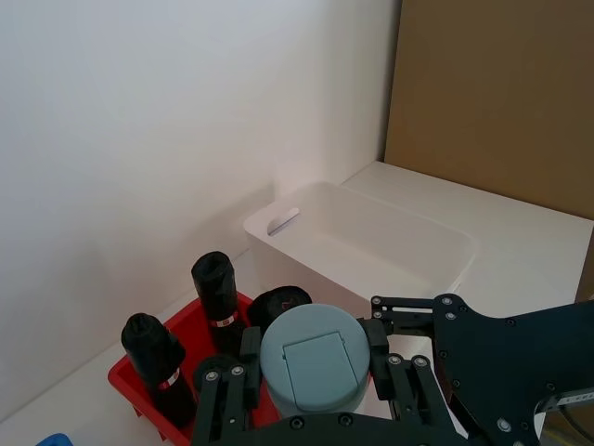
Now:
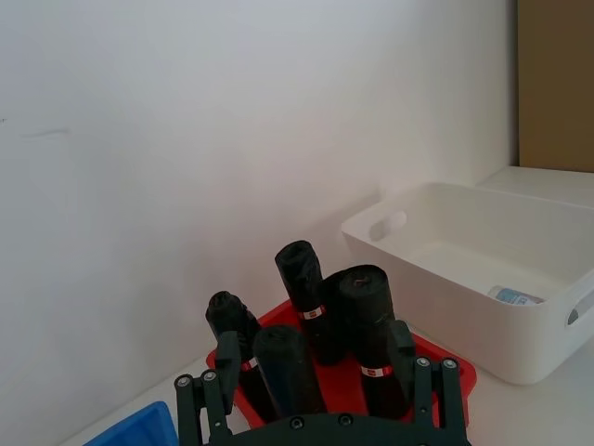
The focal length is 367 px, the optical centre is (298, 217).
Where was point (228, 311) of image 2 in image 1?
[151, 338]
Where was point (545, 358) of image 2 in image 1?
[413, 348]
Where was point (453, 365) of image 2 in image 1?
on the gripper
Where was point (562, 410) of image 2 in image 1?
hidden
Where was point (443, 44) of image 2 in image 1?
[340, 47]
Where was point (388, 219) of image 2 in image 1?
[283, 215]
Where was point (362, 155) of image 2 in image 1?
[261, 150]
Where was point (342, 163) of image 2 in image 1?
[243, 158]
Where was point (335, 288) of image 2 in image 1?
[262, 309]
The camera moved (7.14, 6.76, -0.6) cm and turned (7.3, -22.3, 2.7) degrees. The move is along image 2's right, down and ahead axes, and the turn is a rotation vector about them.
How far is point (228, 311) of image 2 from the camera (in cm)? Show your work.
Same point in image 1: (151, 338)
Lens distortion: small
With the camera's turn undone = (151, 338) rotated by (-7.3, 22.3, -2.7) degrees = (304, 385)
Parallax in x = 304 - 228 = 76 px
Pixels from centre = 304 - 298 = 6 px
Depth = (focal length · move right - pixels from centre · move ahead) / parallax = (367 · 7.14 - 6 · (-0.6)) / 76 = (2620.38 - (-3.6)) / 76 = 2623.98 / 76 = 34.5 cm
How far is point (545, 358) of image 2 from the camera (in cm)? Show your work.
Same point in image 1: (413, 348)
Lens distortion: small
With the camera's turn undone = (413, 348) rotated by (-7.3, 22.3, -2.7) degrees = (629, 435)
Parallax in x = 629 - 545 = 84 px
Pixels from centre = 629 - 298 = 331 px
Depth = (focal length · move right - pixels from centre · move ahead) / parallax = (367 · 7.14 - 331 · (-0.6)) / 84 = (2620.38 - (-198.6)) / 84 = 2818.98 / 84 = 33.6 cm
